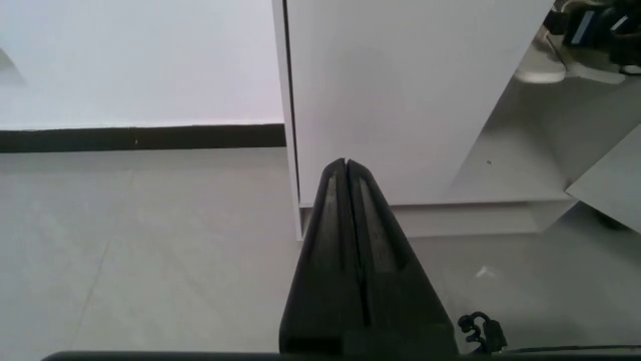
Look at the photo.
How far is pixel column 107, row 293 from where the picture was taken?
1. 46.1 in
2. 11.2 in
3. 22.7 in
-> 3
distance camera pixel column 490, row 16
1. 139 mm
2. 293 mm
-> 2
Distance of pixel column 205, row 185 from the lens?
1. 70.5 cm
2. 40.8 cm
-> 1
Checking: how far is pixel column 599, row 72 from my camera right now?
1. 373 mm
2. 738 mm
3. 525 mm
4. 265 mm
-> 1
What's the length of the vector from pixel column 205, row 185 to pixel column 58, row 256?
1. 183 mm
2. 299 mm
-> 2
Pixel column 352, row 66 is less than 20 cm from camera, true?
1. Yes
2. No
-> 2
